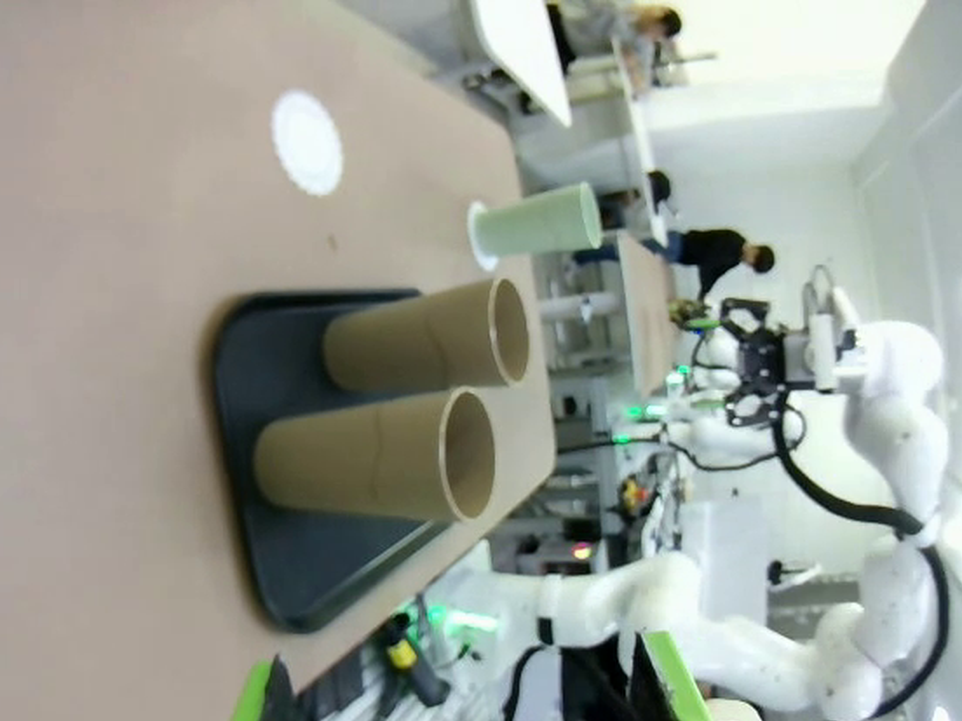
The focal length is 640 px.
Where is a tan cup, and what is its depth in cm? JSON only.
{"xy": [408, 457], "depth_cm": 37.2}
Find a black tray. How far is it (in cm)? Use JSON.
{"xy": [316, 561], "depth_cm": 50.6}
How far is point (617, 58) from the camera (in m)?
2.920
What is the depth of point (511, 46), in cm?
111.1
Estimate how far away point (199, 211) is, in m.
0.413
